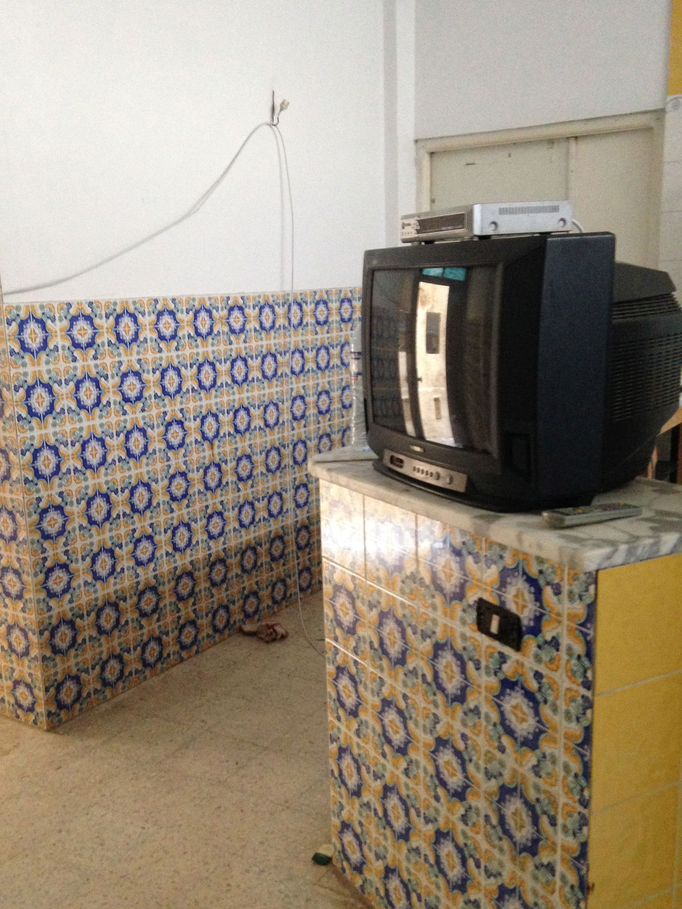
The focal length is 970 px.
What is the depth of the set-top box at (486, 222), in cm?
196.8
